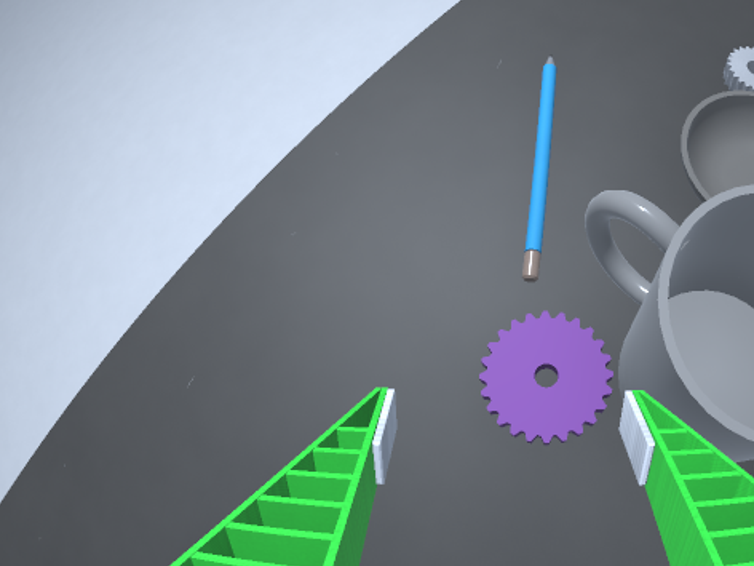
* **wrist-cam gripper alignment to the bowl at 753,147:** 13.5 cm right; 6.5 cm up
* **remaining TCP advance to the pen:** 14.0 cm
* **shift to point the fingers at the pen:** 2.1 cm right; 4.4 cm up
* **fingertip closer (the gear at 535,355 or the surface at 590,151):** the gear at 535,355
